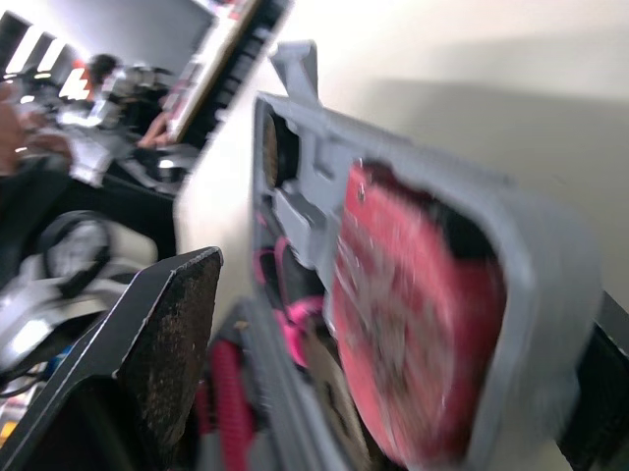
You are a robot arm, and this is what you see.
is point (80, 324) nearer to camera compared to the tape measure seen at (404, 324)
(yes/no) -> no
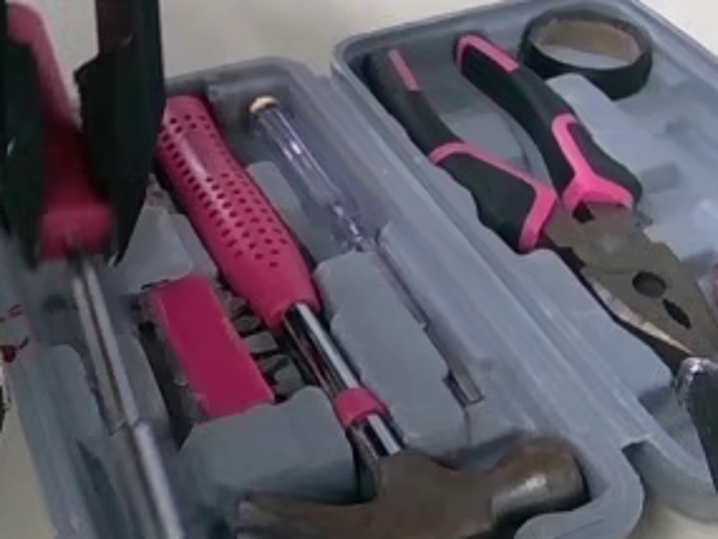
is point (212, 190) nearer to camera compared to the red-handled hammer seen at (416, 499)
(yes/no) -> no
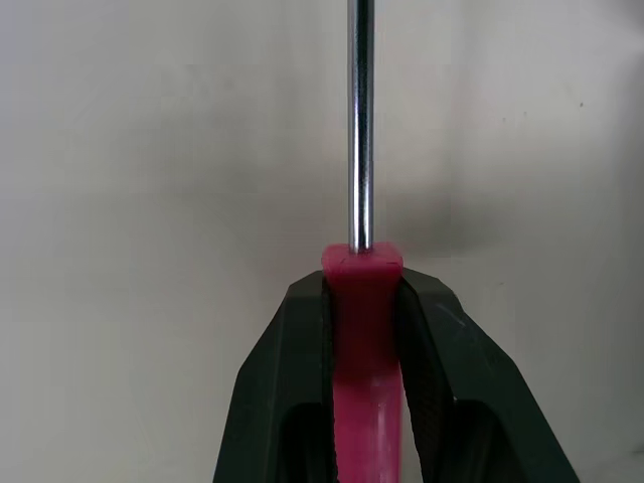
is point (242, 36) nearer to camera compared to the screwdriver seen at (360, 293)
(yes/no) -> no
